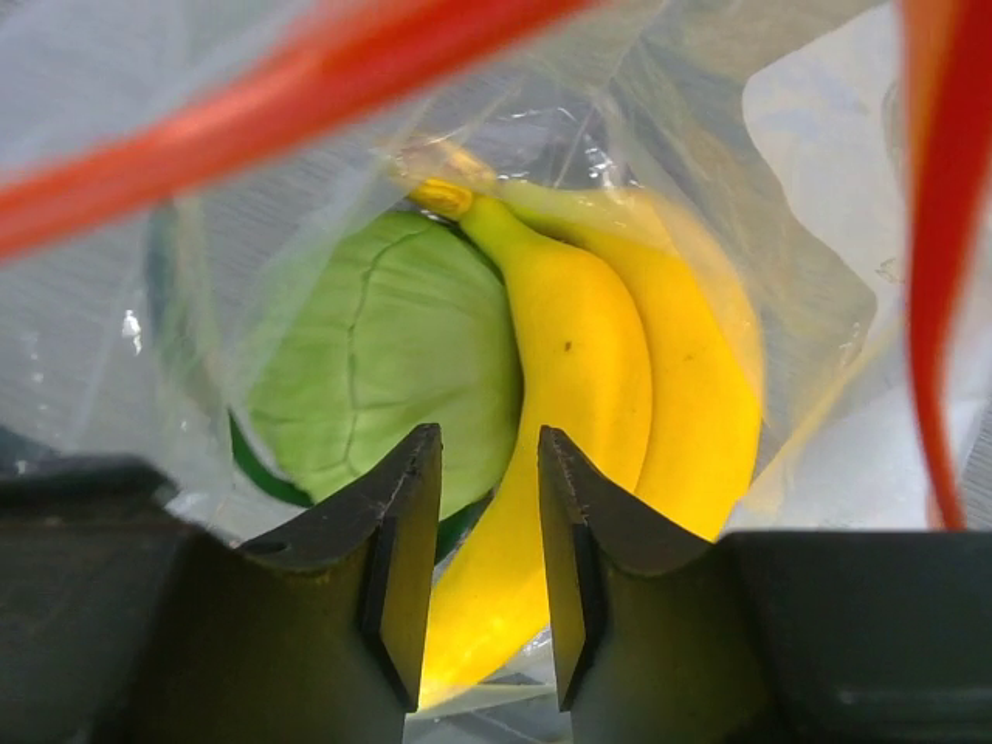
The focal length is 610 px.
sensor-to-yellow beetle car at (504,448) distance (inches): Not in this picture
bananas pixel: (614,372)
